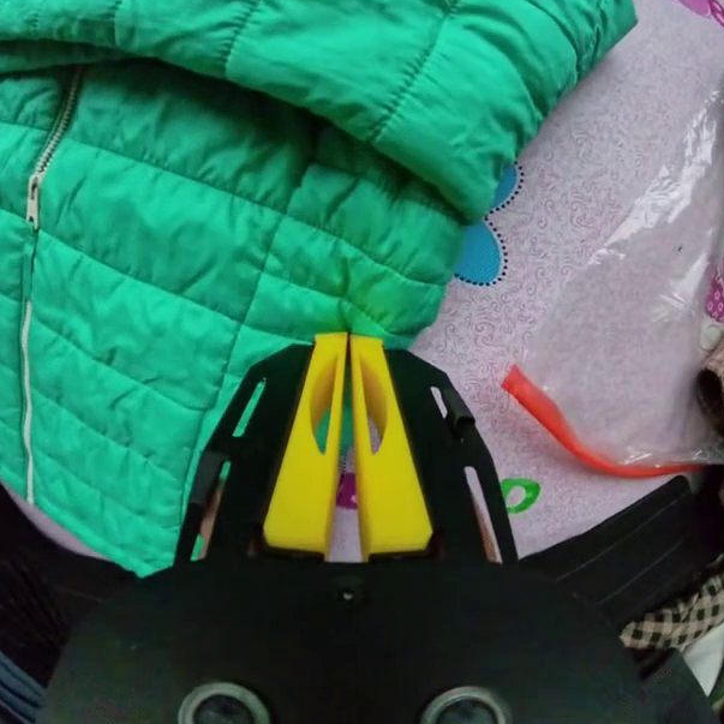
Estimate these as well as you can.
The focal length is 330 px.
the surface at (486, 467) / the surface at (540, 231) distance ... 122 millimetres
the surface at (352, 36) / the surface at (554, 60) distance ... 74 millimetres
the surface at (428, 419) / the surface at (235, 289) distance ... 89 millimetres
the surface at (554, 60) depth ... 77 millimetres
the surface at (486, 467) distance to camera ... 77 millimetres
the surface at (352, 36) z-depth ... 69 millimetres
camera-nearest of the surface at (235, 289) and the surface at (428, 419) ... the surface at (428, 419)
